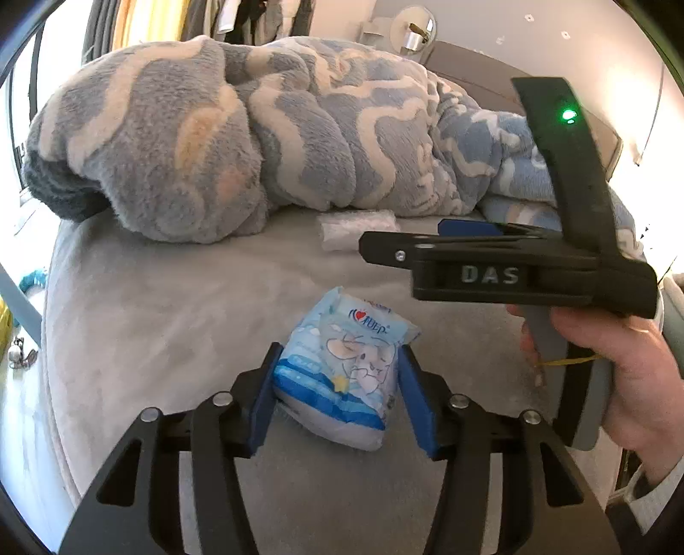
- the bulky blue-grey fleece blanket at pixel [213, 141] range from camera (millimeters): 117
- viewer distance to the grey bed sheet at pixel [149, 320] (millimeters): 120
- lens-to-light-blue tissue pack at pixel [342, 366] distance (millimeters): 104
- the spot at pixel [200, 202] or the spot at pixel [237, 271] in front: spot at pixel [200, 202]
- the spot at pixel [500, 331] depth from viewpoint (millimeters): 183
- the spot at pixel [509, 247] depth value (millimeters): 84
- far object the spot at pixel [373, 460] vs the spot at pixel [215, 211]: spot at pixel [215, 211]
- distance camera to the spot at pixel [295, 462] (millimeters): 92
